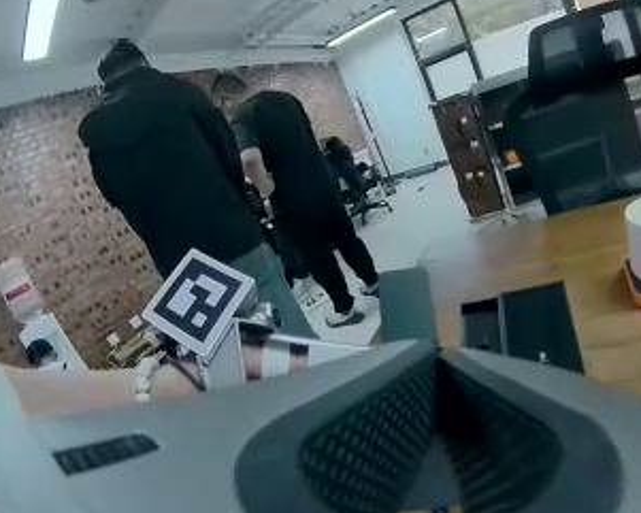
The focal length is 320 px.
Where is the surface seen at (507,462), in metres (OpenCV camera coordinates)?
(0.044, 0.058, 0.071)

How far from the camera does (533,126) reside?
52.7cm

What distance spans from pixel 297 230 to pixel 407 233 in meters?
1.449

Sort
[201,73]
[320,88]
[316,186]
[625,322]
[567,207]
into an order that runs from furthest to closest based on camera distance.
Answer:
[320,88]
[201,73]
[316,186]
[567,207]
[625,322]

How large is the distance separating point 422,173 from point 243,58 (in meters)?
2.947

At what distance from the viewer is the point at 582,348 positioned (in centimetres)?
27.4

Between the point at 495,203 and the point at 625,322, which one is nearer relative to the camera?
the point at 625,322

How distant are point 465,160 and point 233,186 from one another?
141.8cm

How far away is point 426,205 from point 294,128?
2.221m

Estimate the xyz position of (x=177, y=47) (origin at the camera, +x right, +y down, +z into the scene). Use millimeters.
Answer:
(-1746, -2181, 3206)

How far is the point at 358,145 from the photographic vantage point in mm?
4750

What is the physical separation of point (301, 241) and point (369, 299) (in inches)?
25.33

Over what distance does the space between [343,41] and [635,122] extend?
15.546 feet

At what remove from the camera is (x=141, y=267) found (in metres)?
2.964

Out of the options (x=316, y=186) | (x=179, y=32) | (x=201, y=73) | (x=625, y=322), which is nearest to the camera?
(x=625, y=322)

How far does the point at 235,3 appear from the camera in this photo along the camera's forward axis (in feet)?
9.060

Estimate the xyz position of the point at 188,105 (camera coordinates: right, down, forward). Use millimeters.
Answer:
(-422, -431, 932)

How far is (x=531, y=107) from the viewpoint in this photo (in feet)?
1.693

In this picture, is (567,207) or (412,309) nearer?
(412,309)

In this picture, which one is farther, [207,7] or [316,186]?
[207,7]

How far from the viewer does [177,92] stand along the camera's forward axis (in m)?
0.922

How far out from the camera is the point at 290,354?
0.768 feet

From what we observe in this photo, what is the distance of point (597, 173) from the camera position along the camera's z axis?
0.478m
